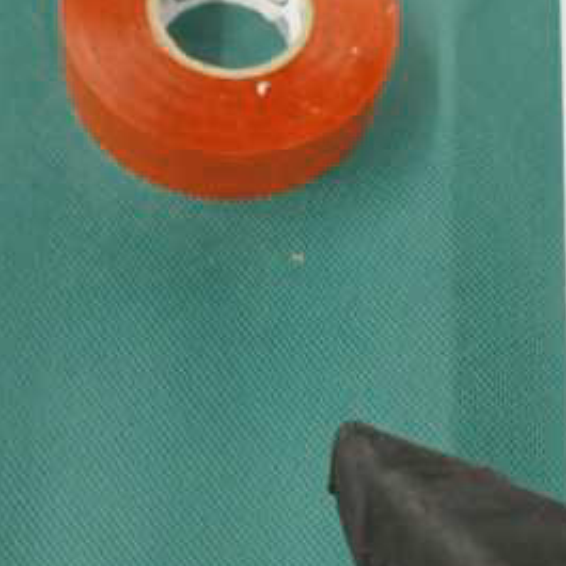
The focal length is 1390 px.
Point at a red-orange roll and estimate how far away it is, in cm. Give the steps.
Pixel: (127, 69)
Edges: (63, 38), (398, 38)
Apparent span = 398 - 63 = 335 px
Physical span ≈ 7.3 cm
Depth = focal length · physical span / apparent span = 1390 · 7.3 / 335 = 30.3 cm
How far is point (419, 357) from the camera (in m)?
0.29
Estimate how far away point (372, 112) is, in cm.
31.5
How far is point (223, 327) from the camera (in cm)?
29.4
